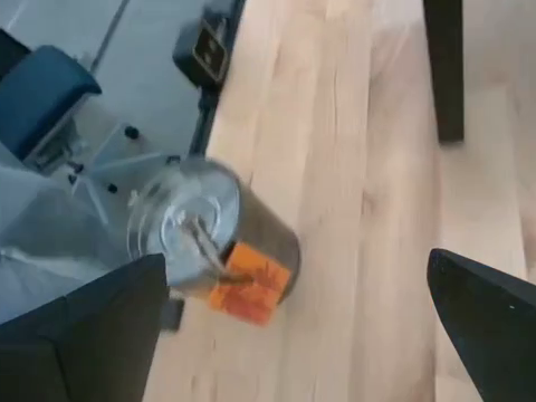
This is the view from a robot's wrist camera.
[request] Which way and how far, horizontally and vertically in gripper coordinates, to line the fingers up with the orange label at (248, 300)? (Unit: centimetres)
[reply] left by 2.0, down by 6.2
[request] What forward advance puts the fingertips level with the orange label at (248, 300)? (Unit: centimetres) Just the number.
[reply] 6.8
